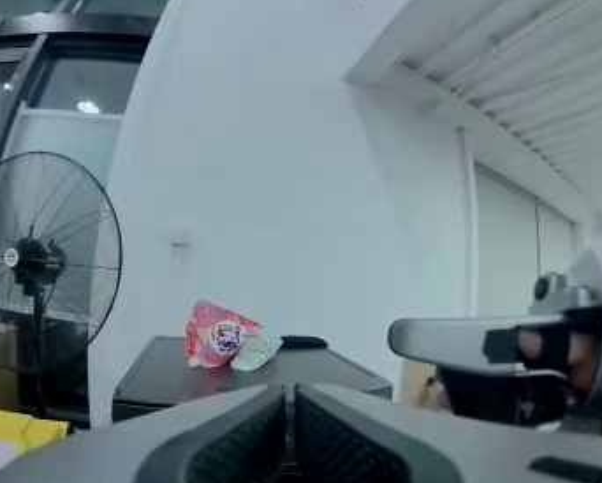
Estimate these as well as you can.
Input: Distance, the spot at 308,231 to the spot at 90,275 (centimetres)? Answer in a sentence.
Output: The Euclidean distance from the spot at 308,231 to the spot at 90,275 measures 105.3cm.
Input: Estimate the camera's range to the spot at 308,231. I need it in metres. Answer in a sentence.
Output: In camera coordinates, the spot at 308,231 has a depth of 1.370m.
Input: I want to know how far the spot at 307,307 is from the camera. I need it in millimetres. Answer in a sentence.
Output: The spot at 307,307 lies at roughly 1319mm from the camera.
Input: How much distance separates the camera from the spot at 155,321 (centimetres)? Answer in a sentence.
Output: The distance between the lens and the spot at 155,321 is 104.9cm.
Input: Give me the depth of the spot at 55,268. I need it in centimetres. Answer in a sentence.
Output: The estimated depth of the spot at 55,268 from the camera is 77.4cm.
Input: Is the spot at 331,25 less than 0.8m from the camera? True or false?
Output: False
